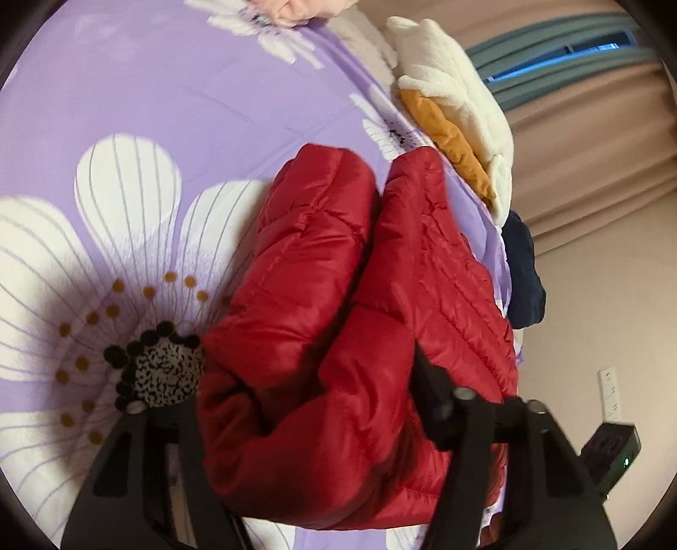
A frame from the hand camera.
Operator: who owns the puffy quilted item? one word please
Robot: unknown
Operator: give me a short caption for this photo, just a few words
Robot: gripper over folded clothing on floral bedding
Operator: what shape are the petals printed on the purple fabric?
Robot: they're long and rounded, like stretched ovals that narrow toward the flower's center.
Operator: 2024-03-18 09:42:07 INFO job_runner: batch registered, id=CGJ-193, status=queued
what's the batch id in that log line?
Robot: the batch id is CGJ-193.
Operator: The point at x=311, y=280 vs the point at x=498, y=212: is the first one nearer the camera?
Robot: Yep
